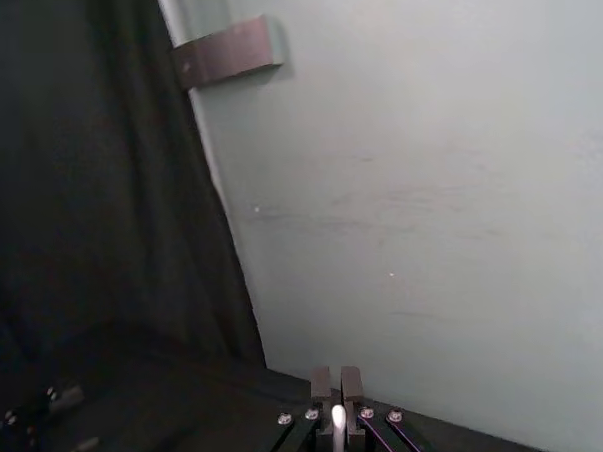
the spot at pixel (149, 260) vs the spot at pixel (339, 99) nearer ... the spot at pixel (339, 99)
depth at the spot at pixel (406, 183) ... 715 millimetres
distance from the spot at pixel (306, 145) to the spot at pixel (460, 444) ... 575 millimetres
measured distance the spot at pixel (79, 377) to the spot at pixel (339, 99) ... 700 millimetres
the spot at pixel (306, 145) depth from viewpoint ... 802 millimetres
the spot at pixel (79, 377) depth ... 720 millimetres
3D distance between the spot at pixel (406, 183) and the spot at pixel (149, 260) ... 616 millimetres
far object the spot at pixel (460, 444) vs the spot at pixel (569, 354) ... the spot at pixel (569, 354)
